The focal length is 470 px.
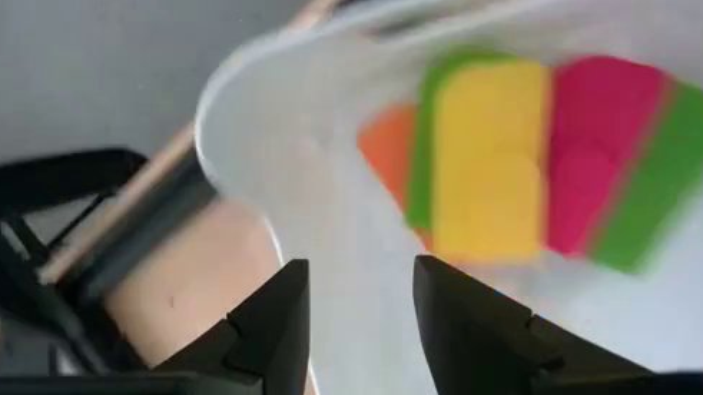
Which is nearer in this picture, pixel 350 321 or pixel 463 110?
pixel 463 110

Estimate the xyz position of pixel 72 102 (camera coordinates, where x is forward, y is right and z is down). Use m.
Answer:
(0.956, -0.608, -0.207)

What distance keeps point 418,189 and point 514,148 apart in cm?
3.6

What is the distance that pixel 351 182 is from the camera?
0.628ft

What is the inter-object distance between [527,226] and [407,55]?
0.07 metres

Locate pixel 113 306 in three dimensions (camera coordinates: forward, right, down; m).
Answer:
(0.236, -0.126, 0.058)

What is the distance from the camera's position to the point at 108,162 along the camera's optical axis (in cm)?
22.6

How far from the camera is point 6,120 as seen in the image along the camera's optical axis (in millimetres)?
1025

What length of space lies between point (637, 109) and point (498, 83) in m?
0.05

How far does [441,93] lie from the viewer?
0.15 metres

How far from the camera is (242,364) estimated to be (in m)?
0.06

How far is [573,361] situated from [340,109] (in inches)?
5.35

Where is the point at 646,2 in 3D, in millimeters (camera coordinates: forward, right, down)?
(153, 93, -62)

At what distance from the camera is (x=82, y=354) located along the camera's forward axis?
21.7cm

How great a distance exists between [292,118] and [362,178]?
37mm

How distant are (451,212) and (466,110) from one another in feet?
0.11

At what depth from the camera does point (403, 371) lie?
0.21 metres

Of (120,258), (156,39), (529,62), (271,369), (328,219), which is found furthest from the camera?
(156,39)

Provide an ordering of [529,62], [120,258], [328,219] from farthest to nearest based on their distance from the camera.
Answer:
[120,258] > [328,219] > [529,62]

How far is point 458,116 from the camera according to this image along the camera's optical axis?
0.15 meters

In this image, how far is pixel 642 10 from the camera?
0.15m

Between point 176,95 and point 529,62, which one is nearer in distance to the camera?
point 529,62

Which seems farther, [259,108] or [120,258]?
[120,258]
